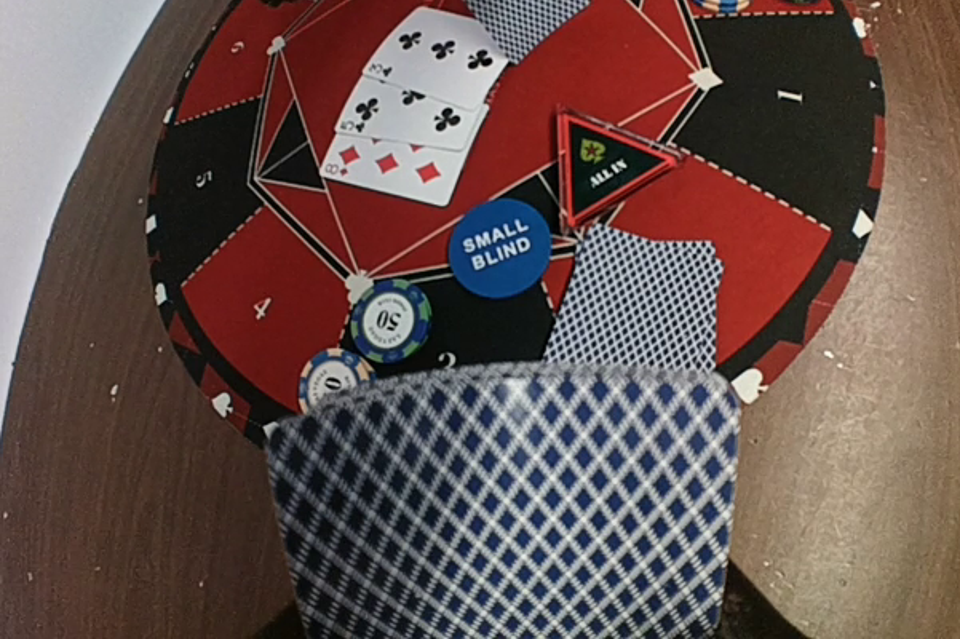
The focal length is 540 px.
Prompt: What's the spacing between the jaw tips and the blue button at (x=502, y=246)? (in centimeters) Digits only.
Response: 16.7

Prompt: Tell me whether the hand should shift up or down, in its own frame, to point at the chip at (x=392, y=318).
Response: down

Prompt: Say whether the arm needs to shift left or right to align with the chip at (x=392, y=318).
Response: left

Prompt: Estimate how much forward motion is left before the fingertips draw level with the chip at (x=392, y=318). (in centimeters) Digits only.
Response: 15.0

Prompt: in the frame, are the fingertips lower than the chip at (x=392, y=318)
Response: yes

